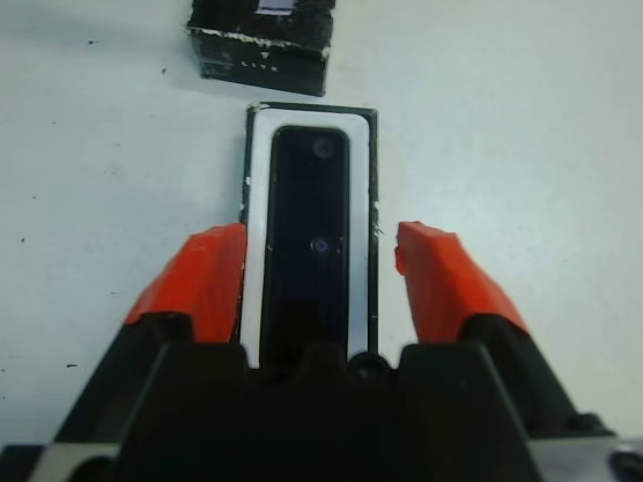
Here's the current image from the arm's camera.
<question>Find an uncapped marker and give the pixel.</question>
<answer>Uncapped marker not visible.</answer>
